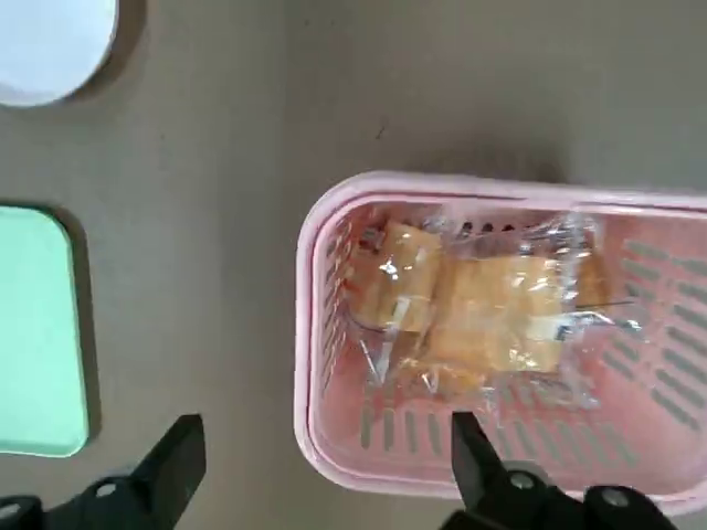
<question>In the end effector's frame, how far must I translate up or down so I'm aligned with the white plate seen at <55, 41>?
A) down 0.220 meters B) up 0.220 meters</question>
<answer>B)</answer>
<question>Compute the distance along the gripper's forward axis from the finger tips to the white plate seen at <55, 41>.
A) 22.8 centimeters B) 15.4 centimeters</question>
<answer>A)</answer>
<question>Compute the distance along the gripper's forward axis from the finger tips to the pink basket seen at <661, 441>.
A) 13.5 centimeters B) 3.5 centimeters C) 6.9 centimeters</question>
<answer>A)</answer>
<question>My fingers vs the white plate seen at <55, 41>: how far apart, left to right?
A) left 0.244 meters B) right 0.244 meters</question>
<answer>A)</answer>
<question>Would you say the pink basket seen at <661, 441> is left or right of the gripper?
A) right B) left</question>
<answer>A)</answer>
